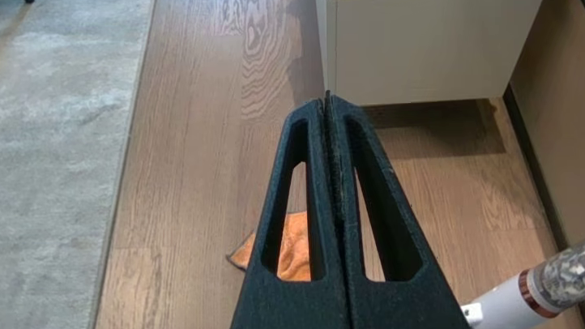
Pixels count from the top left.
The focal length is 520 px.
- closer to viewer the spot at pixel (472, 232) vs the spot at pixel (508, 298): the spot at pixel (508, 298)
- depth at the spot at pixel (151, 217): 111.3 cm
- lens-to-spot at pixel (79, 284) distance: 103.2 cm
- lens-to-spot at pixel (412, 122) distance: 122.8 cm
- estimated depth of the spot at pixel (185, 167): 118.1 cm
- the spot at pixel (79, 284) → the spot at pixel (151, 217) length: 19.2 cm
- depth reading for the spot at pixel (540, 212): 108.5 cm
